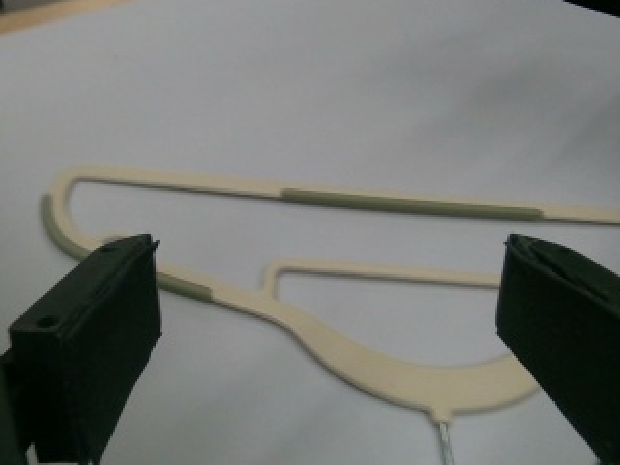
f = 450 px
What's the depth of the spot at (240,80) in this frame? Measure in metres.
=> 0.348 metres
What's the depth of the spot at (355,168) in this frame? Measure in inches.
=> 11.2 inches
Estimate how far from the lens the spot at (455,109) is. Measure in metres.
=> 0.340 metres
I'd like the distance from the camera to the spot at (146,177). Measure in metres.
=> 0.261 metres
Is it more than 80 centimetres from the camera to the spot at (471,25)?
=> no
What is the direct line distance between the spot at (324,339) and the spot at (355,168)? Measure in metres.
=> 0.124 metres
